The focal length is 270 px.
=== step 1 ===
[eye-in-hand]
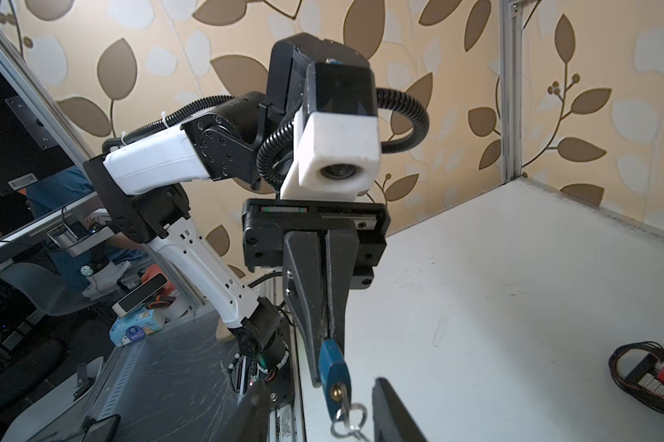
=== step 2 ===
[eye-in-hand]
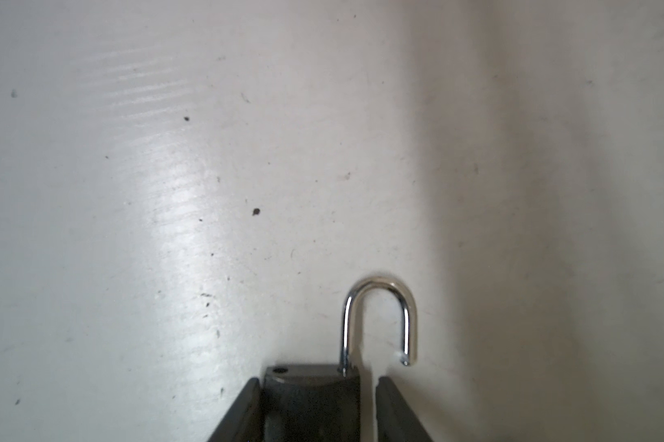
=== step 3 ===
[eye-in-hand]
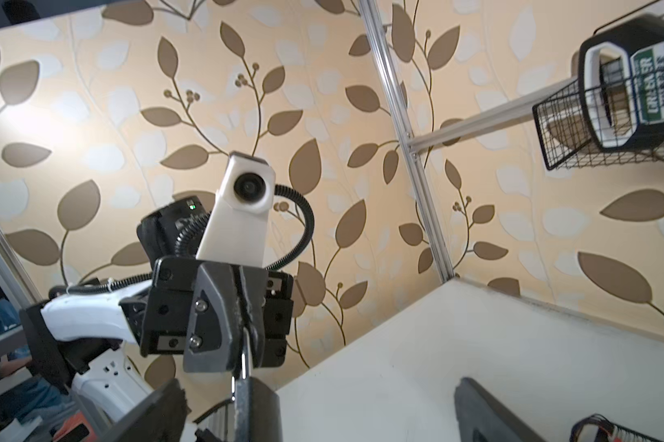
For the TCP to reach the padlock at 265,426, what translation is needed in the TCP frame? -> left: 21 mm / down: 23 mm / forward: 3 mm
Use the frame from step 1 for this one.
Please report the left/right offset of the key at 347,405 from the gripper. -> right: 12 mm
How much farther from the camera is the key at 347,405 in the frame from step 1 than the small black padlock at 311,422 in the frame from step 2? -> 30 mm
